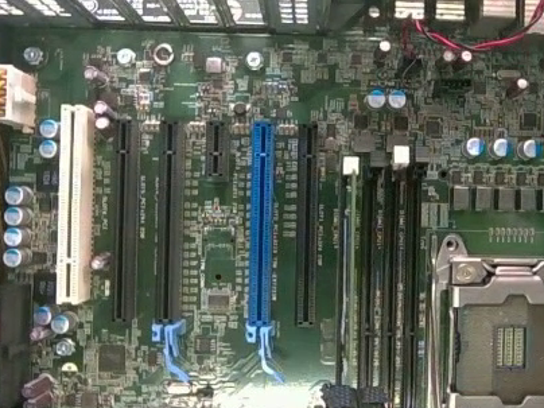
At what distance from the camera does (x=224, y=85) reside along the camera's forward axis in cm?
24.8

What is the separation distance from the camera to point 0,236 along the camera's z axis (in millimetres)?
250

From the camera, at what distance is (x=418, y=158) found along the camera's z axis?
22.2 centimetres

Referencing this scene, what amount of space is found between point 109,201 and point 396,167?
13.0cm

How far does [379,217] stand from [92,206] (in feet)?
0.43

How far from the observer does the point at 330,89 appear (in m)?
0.24

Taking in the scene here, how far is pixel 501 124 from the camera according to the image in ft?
0.78

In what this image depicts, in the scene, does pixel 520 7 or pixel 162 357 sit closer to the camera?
pixel 520 7

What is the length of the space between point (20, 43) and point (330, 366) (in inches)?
8.08

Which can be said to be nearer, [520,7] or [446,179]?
[520,7]

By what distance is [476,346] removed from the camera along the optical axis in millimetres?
235

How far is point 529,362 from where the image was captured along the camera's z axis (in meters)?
0.23

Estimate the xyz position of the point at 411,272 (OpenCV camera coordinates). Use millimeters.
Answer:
(64, 32, 238)

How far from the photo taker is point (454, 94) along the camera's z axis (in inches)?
9.44

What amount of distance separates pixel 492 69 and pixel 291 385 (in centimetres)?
17.5

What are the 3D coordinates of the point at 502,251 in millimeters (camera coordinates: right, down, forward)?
(108, 22, 238)

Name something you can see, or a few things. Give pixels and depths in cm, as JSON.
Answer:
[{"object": "ram", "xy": [348, 279], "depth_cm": 24.1}]
